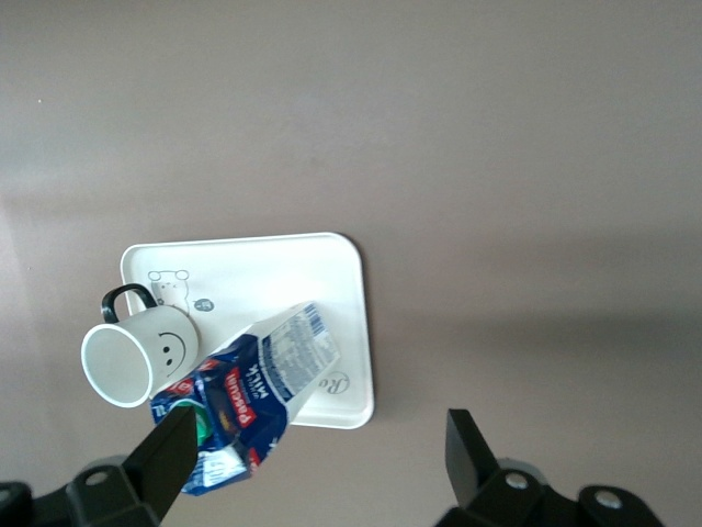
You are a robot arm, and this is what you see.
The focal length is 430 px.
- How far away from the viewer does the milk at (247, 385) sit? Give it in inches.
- approximately 13.2 inches
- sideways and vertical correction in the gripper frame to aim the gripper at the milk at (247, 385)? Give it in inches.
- left by 2.8 inches and down by 2.2 inches
